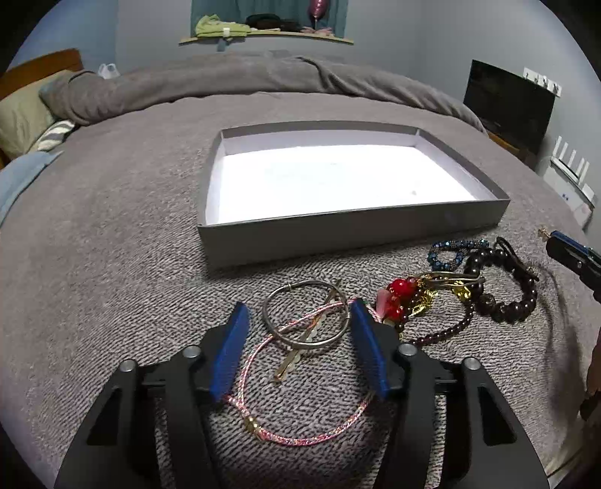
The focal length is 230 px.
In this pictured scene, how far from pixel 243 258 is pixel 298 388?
81 mm

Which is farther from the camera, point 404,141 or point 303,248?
point 404,141

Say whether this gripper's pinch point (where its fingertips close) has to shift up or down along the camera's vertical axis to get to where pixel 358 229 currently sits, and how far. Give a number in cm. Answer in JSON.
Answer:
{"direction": "up", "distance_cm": 4.7}

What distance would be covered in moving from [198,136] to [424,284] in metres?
0.355

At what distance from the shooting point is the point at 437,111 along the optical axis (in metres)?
0.652

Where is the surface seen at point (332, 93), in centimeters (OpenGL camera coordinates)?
(9.9, 48.2, -59.8)

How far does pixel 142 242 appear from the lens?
155mm

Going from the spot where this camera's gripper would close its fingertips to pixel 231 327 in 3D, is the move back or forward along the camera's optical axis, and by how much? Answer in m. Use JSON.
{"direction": "back", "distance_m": 0.038}

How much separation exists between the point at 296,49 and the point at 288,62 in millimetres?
1442

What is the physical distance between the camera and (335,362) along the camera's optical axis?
0.101 m

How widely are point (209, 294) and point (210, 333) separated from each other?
0.149 feet

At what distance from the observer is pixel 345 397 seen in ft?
0.285

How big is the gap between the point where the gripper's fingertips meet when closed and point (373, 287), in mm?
47

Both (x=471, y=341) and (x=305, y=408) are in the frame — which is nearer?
(x=305, y=408)

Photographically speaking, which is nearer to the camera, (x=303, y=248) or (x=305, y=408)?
(x=305, y=408)

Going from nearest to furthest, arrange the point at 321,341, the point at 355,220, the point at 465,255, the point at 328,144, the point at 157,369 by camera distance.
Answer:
the point at 157,369, the point at 321,341, the point at 355,220, the point at 465,255, the point at 328,144

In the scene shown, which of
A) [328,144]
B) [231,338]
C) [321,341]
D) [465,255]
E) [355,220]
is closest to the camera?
[231,338]

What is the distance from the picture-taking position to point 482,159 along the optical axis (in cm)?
35.8

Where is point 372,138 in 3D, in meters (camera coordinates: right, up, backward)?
(0.102, 0.156, -0.292)

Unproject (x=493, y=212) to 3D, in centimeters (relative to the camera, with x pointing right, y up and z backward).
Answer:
(19.4, 3.7, -17.1)

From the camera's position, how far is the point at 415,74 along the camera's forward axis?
5.417 feet

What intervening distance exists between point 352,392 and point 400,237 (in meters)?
0.113

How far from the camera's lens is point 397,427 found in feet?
0.146

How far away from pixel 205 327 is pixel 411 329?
11.5 cm

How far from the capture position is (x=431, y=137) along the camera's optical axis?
274mm

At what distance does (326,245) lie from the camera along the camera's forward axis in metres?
0.147

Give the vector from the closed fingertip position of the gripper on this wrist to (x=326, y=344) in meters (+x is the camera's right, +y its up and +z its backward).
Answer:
(0.013, -0.012, 0.024)
